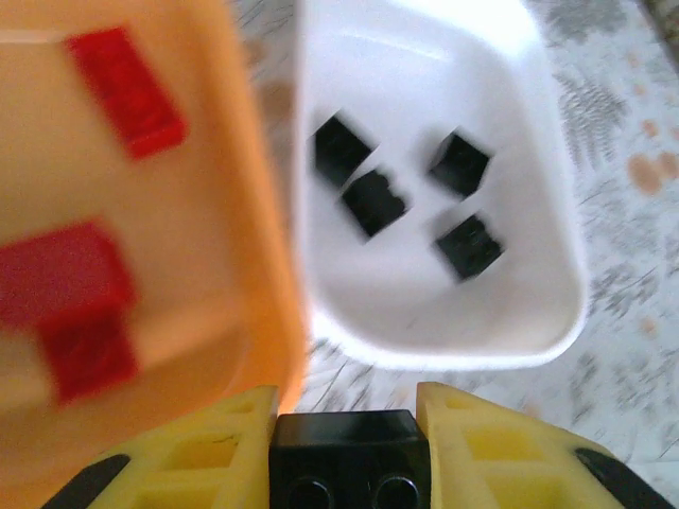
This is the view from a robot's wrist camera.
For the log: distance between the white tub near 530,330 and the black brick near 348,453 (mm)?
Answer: around 190 mm
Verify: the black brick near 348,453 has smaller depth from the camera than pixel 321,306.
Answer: yes
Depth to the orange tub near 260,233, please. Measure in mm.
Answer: around 180 mm
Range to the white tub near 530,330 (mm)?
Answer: around 228 mm
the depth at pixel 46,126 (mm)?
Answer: around 210 mm
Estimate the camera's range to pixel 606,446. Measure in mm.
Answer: around 276 mm
